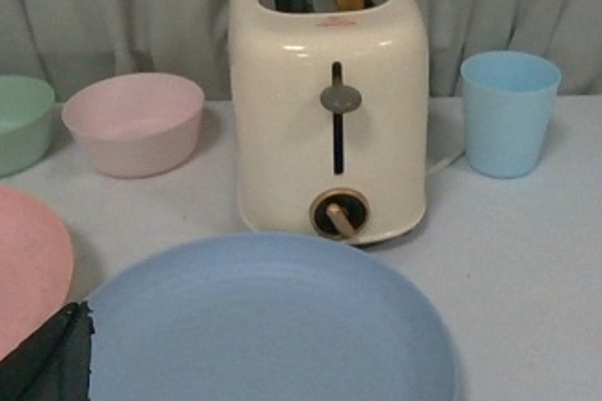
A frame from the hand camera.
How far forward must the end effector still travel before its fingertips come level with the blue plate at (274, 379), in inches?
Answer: 8.7 in
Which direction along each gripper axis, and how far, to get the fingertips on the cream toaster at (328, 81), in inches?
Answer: Right 0.3 in, then down 4.8 in, then forward 13.0 in
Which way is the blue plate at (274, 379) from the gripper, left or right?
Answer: Left
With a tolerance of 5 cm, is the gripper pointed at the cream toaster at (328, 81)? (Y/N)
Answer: N
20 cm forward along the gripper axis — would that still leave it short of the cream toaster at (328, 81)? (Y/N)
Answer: Y
